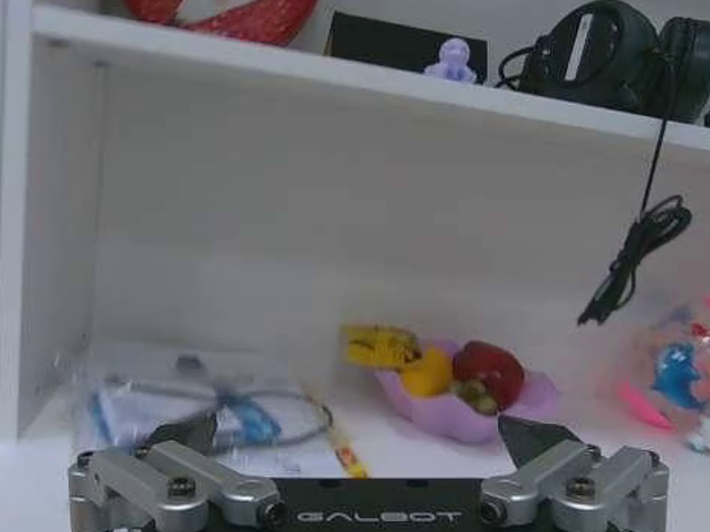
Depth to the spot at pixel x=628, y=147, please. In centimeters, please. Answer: 61.1 centimeters
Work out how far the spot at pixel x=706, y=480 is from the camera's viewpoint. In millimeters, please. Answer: 629 millimeters
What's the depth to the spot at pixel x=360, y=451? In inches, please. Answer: 22.3 inches
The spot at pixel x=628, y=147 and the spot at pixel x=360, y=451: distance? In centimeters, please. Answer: 40.3 centimeters
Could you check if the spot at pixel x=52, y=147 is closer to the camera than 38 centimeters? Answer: Nope
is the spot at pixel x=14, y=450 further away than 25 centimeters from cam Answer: Yep
